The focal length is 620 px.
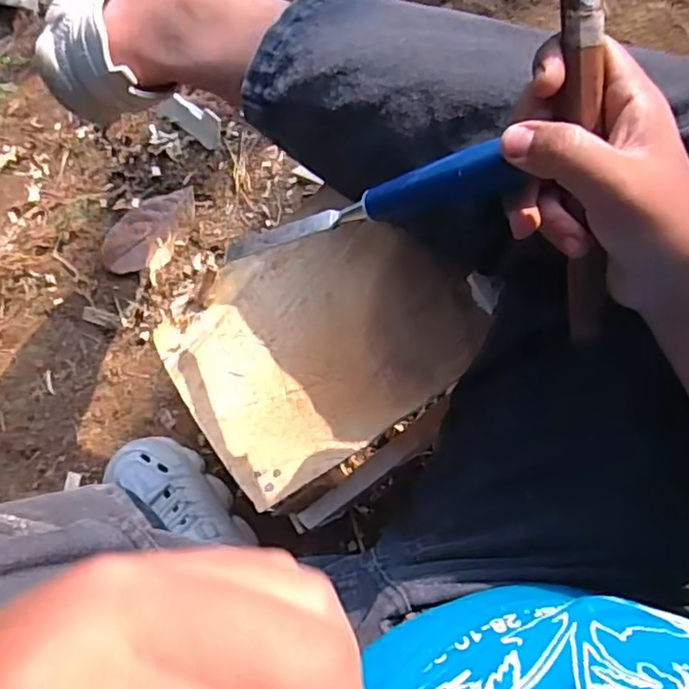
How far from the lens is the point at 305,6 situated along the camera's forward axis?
41.9 centimetres

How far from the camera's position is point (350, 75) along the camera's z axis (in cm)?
38.1

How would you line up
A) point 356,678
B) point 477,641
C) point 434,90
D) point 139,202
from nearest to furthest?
point 356,678, point 477,641, point 434,90, point 139,202

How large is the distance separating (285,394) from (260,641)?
1.059 feet

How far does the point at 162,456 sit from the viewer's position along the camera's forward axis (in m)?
0.640

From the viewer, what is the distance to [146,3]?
455mm

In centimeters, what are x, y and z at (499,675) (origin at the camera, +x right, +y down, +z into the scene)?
(6.7, 14.2, 26.5)

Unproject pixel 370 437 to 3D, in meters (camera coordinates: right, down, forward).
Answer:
(0.018, 0.065, 0.435)

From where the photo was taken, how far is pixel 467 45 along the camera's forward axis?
1.213 feet

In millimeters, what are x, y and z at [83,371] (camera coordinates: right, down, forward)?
(-295, 30, 732)

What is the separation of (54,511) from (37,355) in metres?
0.342

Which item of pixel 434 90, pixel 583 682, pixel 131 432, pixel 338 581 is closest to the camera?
pixel 583 682

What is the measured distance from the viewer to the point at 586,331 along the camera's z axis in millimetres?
323

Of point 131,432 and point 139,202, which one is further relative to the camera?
point 139,202

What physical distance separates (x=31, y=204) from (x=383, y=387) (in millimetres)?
678

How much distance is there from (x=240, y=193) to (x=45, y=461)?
14.40 inches

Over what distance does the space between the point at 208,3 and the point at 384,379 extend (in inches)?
11.51

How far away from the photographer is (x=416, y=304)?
44.3 centimetres

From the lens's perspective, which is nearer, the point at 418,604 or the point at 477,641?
the point at 477,641

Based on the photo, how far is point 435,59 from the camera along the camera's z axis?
36.4 cm

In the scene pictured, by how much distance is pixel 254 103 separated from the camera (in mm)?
424

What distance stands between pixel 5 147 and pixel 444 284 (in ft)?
3.042

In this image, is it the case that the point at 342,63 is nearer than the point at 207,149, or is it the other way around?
the point at 342,63
